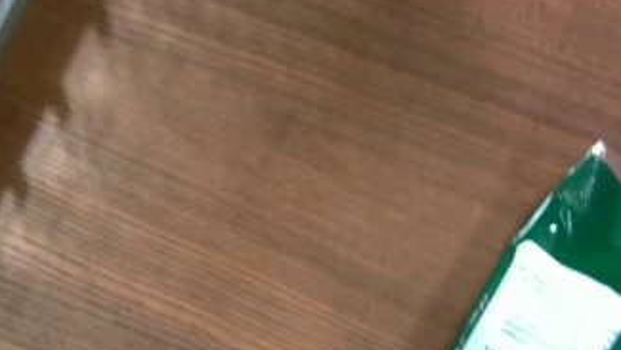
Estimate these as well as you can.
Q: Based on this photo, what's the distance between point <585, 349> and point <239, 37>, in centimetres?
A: 18.5 centimetres
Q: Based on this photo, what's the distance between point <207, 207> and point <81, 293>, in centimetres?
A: 6.2 centimetres
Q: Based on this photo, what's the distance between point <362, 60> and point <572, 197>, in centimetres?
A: 10.1 centimetres
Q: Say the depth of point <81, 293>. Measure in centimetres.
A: 23.6 centimetres
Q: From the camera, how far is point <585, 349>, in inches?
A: 10.2 inches
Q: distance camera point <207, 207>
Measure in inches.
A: 9.8 inches
